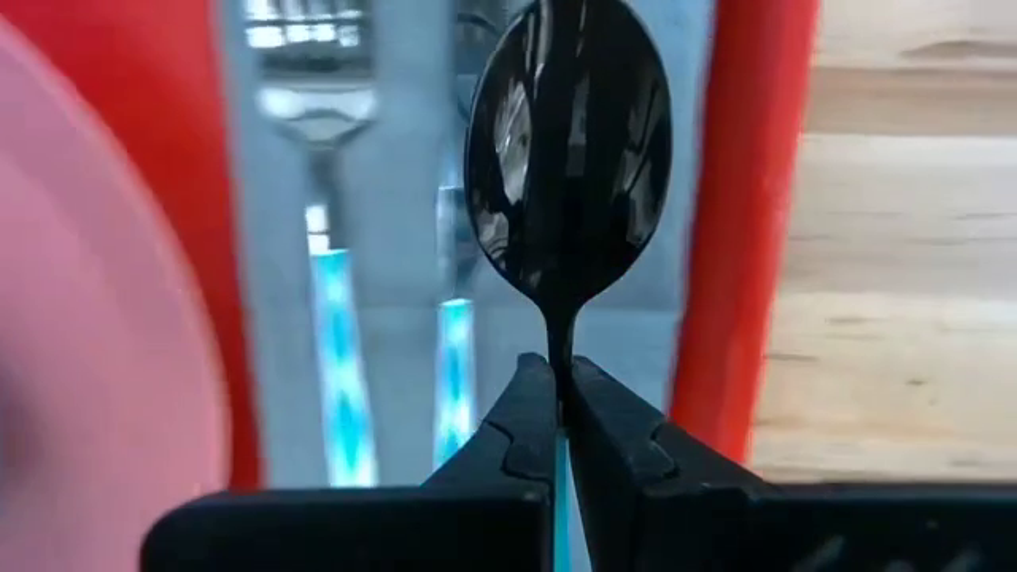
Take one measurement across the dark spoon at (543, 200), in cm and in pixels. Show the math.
Real span ≈ 3.5 cm
Edges: (466, 200), (665, 200)
Apparent span = 665 - 466 = 199 px
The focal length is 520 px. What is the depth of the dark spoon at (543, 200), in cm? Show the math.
Depth = focal length * real span / apparent span = 520 * 3.5 / 199 = 9.1 cm
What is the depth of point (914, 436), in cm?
15.9
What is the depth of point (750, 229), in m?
0.12
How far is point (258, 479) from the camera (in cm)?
16.5
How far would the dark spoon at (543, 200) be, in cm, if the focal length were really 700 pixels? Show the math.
Depth = focal length * real span / apparent span = 700 * 3.5 / 199 = 12.3 cm
